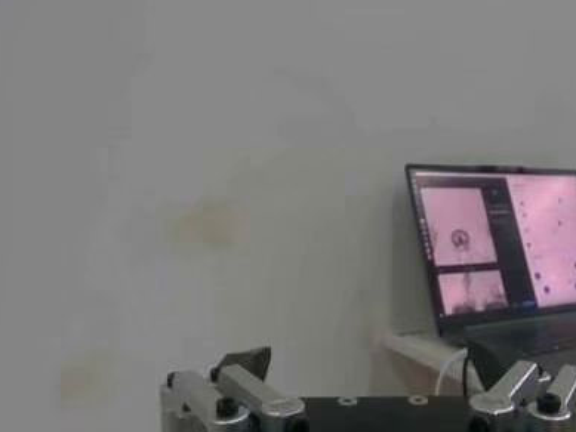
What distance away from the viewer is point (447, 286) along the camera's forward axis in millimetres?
673

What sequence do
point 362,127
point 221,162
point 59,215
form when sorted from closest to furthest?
point 59,215 < point 221,162 < point 362,127

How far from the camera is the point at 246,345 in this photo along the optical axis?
670 millimetres

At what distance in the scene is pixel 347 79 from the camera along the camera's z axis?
2.406 ft

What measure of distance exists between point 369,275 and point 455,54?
0.396m

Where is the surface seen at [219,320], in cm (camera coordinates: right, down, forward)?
(-8.9, 14.0, 66.1)

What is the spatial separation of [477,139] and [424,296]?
0.281m

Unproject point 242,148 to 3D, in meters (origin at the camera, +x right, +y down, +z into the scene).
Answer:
(-0.060, -0.091, 0.681)

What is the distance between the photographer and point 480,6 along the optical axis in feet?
2.659

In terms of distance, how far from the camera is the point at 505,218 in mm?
754

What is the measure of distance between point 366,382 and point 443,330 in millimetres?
154

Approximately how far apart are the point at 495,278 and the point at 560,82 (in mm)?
426

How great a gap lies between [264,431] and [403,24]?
0.742 m

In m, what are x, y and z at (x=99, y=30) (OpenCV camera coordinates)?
(-0.225, -0.225, 0.634)

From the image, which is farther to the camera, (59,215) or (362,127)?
(362,127)

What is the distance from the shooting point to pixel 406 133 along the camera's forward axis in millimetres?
760

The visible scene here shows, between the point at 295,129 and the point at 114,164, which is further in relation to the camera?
the point at 295,129

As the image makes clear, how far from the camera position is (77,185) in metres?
0.619

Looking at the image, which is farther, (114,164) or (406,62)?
(406,62)

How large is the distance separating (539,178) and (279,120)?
0.469 m

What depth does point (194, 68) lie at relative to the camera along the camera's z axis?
0.667m

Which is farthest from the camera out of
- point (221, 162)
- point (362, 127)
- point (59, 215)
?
point (362, 127)

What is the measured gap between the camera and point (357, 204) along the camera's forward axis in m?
0.730
